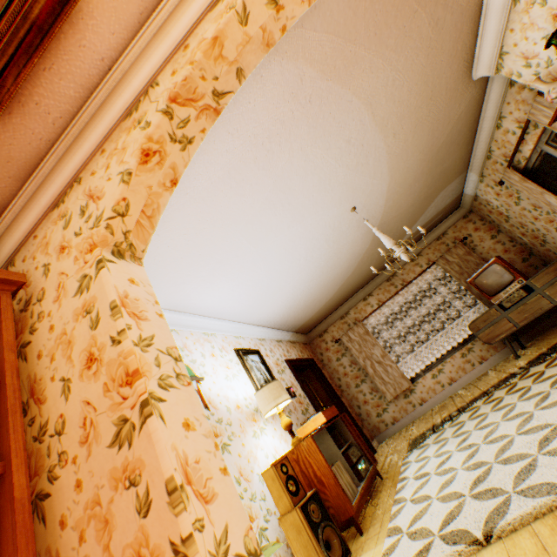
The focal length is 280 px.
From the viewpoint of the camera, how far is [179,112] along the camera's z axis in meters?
1.61

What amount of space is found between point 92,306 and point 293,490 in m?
2.61

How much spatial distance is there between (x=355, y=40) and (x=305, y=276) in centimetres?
351

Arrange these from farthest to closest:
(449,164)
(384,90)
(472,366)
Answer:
(472,366)
(449,164)
(384,90)

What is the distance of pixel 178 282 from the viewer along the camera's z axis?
3.49 metres

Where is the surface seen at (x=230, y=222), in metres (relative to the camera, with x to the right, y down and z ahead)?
(-0.56, -0.65, 3.21)

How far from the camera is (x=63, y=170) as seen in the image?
184 cm

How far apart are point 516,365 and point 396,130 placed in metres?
4.46

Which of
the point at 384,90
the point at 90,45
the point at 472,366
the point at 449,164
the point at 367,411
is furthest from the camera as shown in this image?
the point at 367,411

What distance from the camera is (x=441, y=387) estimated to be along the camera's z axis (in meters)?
6.45

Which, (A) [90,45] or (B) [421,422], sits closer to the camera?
(A) [90,45]

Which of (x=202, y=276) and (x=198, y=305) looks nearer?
(x=202, y=276)

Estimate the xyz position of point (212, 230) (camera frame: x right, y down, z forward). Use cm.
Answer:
(-74, -55, 315)

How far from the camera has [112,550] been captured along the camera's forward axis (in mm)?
1002

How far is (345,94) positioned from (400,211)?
10.6 feet

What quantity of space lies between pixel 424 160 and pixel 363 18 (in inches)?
109

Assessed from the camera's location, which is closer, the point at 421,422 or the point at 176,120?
the point at 176,120

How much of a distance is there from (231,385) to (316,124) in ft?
11.2

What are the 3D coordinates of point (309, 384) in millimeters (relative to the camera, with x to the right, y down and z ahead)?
(766, 2621, 6902)

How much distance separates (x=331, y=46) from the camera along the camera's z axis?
2338 millimetres

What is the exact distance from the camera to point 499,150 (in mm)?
4773

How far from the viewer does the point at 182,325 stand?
3.91 m

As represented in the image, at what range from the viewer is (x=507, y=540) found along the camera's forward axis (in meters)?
1.51
